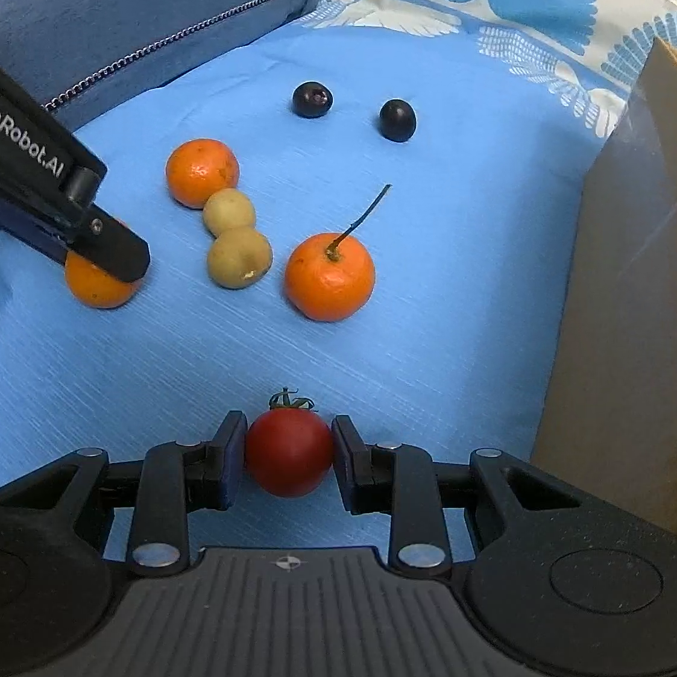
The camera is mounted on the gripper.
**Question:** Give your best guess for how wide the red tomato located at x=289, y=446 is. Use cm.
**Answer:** Looks like 2.8 cm.

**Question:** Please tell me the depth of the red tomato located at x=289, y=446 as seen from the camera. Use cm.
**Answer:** That's 13.3 cm.

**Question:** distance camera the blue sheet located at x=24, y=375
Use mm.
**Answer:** 173 mm, roughly.

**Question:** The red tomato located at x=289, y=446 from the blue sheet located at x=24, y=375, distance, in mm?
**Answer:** Estimated: 124 mm.

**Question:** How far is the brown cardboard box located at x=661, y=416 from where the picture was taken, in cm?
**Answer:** That's 9.1 cm.

